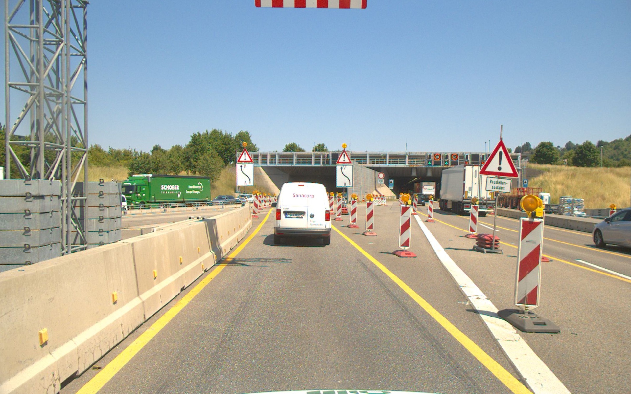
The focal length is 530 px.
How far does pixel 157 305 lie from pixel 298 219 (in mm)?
8875

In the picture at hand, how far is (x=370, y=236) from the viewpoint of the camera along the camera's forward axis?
64.1ft

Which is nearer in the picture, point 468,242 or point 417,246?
point 417,246

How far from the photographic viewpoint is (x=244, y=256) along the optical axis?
1282cm

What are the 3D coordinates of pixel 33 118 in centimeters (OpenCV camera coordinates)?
(-507, -128, 937)

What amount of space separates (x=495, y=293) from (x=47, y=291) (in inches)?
263

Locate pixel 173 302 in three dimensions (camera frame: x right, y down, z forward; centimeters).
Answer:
(-203, 144, 733)

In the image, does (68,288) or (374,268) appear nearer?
(68,288)

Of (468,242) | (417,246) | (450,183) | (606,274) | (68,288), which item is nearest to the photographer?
(68,288)

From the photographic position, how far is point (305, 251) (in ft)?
46.8

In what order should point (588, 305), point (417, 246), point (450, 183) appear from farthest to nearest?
point (450, 183)
point (417, 246)
point (588, 305)

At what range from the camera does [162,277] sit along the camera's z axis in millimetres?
7136

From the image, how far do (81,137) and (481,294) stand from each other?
783 cm

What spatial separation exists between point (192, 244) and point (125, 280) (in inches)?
141

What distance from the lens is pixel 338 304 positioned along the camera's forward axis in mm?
7379

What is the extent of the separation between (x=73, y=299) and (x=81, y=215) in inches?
268

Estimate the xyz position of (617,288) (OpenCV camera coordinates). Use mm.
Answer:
(5271, 1605, 9441)

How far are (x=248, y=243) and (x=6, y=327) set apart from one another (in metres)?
12.5

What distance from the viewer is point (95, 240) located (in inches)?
418

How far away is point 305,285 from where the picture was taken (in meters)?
8.79

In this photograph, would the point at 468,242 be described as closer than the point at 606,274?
No

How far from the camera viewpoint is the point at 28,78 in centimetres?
919

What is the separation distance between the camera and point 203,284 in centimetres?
881
